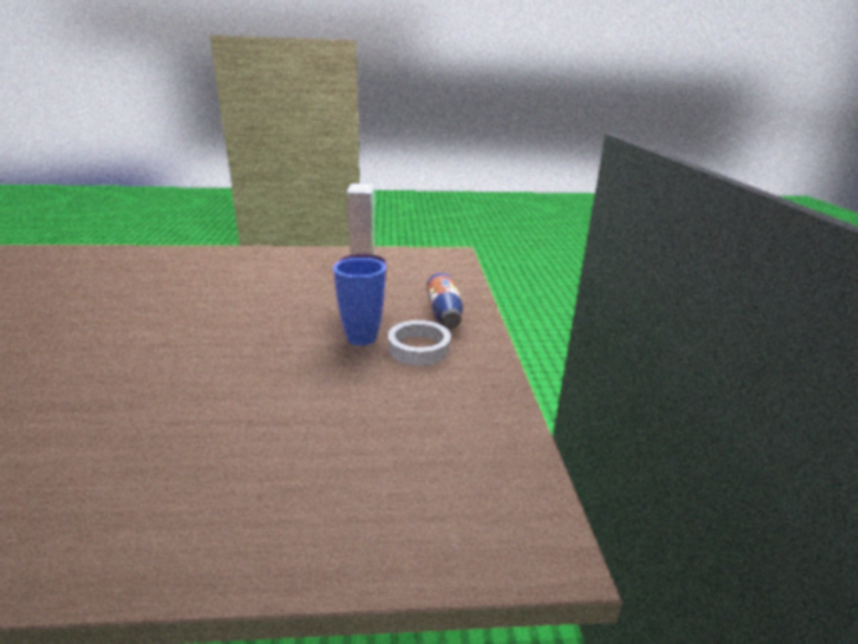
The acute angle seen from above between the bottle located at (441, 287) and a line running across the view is 83 deg.
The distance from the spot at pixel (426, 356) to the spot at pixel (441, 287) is 17 cm.
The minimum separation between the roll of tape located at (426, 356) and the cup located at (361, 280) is 2 cm.
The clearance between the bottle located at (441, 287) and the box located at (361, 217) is 20 cm.
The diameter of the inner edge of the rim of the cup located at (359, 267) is 7 cm.
